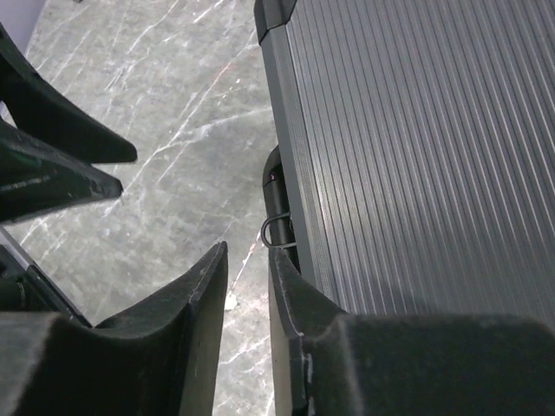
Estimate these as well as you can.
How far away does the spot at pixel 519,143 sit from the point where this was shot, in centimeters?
18.0 cm

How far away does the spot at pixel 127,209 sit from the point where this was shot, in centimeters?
42.8 cm

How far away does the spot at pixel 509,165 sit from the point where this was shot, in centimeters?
18.1 cm

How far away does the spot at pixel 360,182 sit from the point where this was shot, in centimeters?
21.1 cm

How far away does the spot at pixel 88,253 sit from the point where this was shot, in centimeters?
44.8 cm

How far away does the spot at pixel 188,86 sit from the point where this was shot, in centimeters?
40.8 cm

